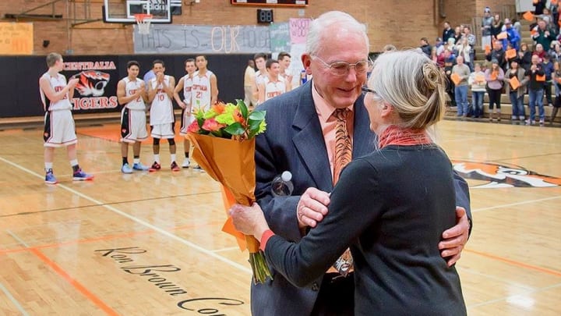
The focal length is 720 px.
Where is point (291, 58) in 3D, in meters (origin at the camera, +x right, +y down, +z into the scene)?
(0.30, -2.63, 18.98)

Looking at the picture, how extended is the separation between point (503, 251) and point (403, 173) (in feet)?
15.8

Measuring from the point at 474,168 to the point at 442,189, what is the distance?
9503mm

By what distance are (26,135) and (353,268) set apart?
666 inches

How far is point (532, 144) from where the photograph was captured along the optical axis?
546 inches

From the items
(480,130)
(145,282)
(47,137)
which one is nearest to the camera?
(145,282)

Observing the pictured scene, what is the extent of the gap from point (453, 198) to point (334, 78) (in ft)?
2.07

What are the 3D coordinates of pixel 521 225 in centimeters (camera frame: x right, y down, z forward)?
(250, 70, 747)

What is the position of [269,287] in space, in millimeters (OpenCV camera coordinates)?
(-40, 453, 2521)

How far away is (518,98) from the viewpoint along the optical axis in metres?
18.3

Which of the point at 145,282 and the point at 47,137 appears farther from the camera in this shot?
the point at 47,137

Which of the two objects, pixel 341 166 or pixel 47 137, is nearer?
pixel 341 166

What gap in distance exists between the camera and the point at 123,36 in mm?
22297

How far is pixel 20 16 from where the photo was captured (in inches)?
805

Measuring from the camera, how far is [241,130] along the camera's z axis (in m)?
2.30

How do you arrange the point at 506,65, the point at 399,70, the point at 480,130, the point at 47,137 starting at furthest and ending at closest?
the point at 506,65, the point at 480,130, the point at 47,137, the point at 399,70

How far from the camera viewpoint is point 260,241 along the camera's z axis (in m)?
2.30

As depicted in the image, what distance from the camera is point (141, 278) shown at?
5910 mm

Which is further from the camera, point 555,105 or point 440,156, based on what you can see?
point 555,105

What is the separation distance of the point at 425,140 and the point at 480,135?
14.1 m

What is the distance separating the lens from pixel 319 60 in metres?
2.52

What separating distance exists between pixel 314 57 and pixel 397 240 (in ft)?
2.63

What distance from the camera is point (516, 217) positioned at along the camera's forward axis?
25.8 feet
